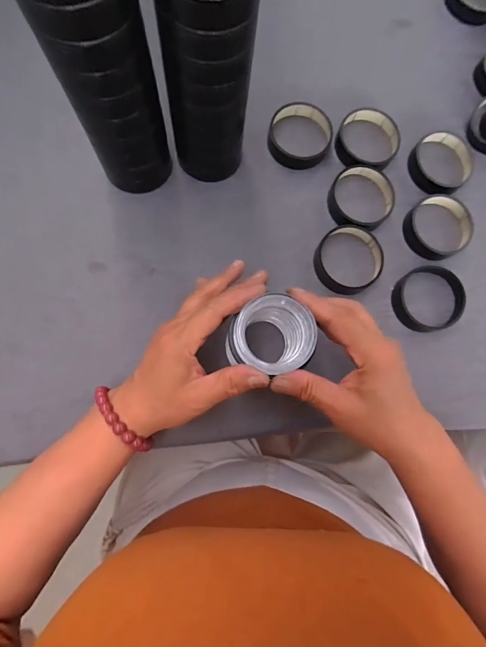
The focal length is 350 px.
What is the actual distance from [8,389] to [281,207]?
0.33 meters

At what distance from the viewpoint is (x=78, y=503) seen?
26.1cm

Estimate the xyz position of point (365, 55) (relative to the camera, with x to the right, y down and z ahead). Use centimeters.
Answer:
(14.5, -31.8, 41.6)

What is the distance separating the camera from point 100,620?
0.629ft

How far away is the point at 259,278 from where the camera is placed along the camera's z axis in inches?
11.12

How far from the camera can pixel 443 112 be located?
409mm

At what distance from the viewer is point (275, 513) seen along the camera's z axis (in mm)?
322

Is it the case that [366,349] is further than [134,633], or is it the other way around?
[366,349]

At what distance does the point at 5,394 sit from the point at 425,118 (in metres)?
0.54

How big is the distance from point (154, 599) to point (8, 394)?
234 mm

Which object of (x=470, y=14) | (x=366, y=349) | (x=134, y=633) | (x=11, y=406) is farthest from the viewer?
(x=470, y=14)

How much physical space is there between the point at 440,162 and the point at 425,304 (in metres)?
0.17

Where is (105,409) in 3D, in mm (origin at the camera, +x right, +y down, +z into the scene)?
(-105, 66, 265)

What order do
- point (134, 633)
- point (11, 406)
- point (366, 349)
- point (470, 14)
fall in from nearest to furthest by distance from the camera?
1. point (134, 633)
2. point (366, 349)
3. point (11, 406)
4. point (470, 14)

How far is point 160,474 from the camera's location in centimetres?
42.9

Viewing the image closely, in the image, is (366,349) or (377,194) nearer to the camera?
(366,349)

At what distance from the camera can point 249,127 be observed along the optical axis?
0.38m

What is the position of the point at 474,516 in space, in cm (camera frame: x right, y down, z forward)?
(16.9, 14.1, 24.8)

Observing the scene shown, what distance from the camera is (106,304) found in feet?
1.14

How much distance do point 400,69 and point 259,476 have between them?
503 millimetres

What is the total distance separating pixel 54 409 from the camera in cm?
32.6

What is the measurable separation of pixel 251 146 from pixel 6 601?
0.46m
